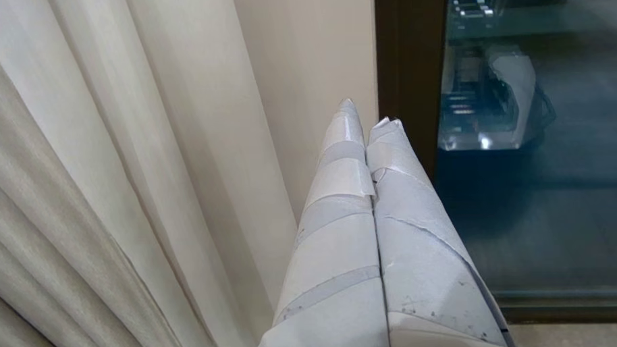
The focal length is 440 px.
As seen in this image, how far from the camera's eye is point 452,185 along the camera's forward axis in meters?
0.933

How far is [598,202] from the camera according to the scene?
0.920 meters

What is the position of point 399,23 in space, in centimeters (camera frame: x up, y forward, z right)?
(22.3, 64.3, 13.7)

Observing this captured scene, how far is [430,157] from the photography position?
2.664ft

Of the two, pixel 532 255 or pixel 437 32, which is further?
pixel 532 255

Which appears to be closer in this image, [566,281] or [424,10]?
[424,10]

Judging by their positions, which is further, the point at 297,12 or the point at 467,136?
the point at 467,136

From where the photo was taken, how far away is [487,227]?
101.7cm

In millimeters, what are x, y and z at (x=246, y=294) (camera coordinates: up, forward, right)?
(-219, 795, -111)

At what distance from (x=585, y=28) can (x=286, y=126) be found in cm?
49.4

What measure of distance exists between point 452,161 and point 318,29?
1.479 ft

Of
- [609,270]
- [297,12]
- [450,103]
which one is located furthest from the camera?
[609,270]

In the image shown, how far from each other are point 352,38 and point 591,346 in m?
1.049

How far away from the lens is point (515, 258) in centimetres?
108.8

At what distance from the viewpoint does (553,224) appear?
38.76 inches

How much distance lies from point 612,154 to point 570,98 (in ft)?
0.598

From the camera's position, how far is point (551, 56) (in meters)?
0.700

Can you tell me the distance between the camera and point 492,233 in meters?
1.030

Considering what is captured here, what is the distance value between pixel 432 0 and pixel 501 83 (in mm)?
224

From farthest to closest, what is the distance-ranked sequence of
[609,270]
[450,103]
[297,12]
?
[609,270] → [450,103] → [297,12]

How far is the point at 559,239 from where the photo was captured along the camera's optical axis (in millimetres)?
1021

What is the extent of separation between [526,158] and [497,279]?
44.6 centimetres

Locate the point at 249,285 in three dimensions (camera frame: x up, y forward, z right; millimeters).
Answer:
(-200, 779, -103)
